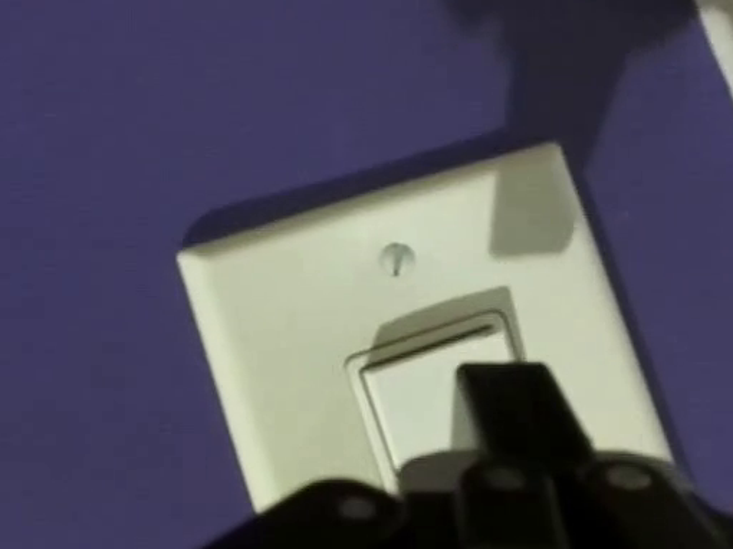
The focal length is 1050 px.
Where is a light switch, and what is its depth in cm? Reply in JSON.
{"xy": [299, 344], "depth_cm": 20.5}
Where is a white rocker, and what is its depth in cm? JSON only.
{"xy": [416, 400], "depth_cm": 20.7}
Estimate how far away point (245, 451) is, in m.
0.204
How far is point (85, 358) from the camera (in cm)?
20.3
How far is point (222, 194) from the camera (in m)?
0.209
